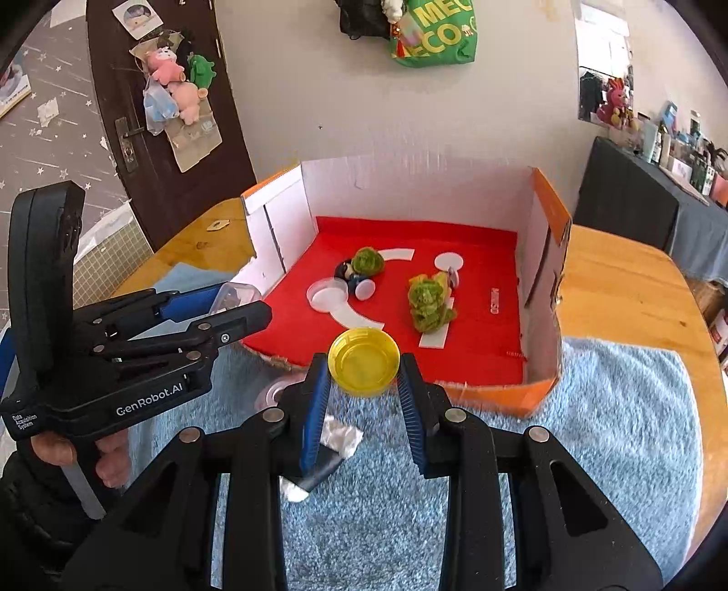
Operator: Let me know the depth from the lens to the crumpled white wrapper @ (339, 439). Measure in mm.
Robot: 157 millimetres
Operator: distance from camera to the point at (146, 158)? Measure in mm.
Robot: 875 millimetres
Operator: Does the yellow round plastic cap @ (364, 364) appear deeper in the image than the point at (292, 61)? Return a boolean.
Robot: False
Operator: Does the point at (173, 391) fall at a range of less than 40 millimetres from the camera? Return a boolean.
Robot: False
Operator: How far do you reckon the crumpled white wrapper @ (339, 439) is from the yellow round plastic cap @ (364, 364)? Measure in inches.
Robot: 2.9 inches
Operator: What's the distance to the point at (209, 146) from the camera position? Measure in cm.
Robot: 118.8 centimetres
